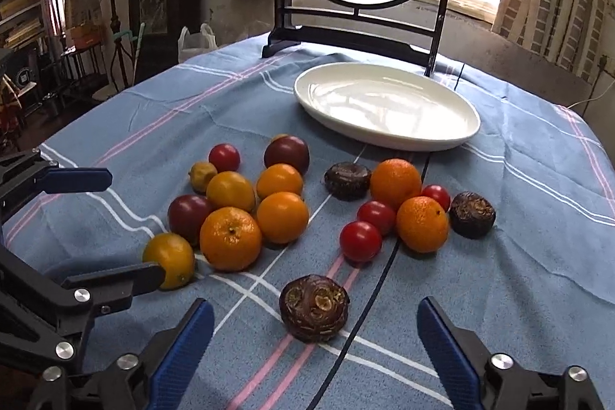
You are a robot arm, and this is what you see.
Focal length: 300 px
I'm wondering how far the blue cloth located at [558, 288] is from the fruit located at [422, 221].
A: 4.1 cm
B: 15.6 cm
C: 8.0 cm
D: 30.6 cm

B

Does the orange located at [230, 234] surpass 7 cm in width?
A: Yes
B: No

B

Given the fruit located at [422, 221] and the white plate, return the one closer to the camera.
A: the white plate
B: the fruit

B

